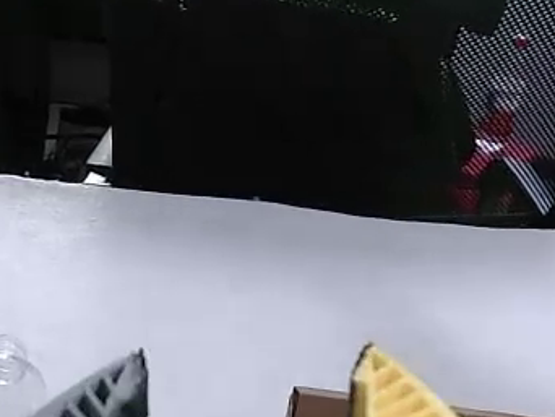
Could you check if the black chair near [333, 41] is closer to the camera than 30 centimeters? Nope
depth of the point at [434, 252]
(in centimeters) I'd estimate 48.3 centimeters.
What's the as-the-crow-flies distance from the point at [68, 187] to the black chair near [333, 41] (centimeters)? Close to 22.0 centimeters.
